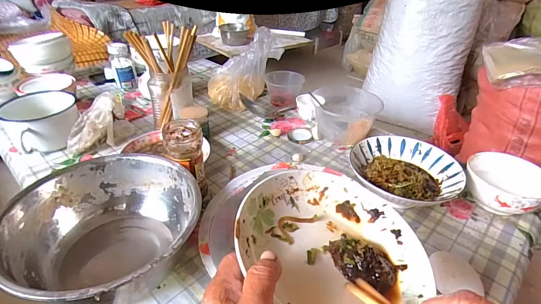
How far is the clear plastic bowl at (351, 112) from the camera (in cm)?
78.5
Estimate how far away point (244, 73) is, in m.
0.81
